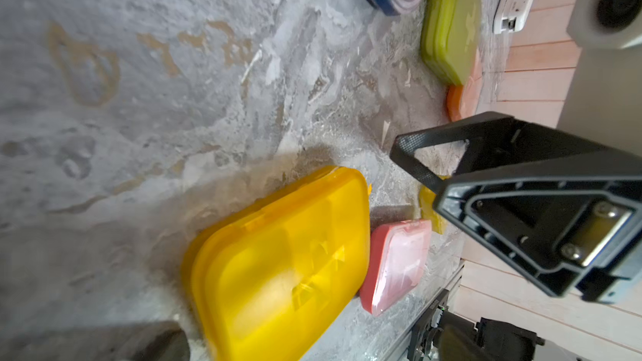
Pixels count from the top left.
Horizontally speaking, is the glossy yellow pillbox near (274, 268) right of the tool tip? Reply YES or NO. NO
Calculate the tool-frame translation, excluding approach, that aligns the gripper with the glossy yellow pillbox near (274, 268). 0.014 m to the left, then 0.021 m up
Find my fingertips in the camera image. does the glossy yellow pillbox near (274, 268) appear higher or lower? higher
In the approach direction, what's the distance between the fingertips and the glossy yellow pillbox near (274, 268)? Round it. about 1 centimeter
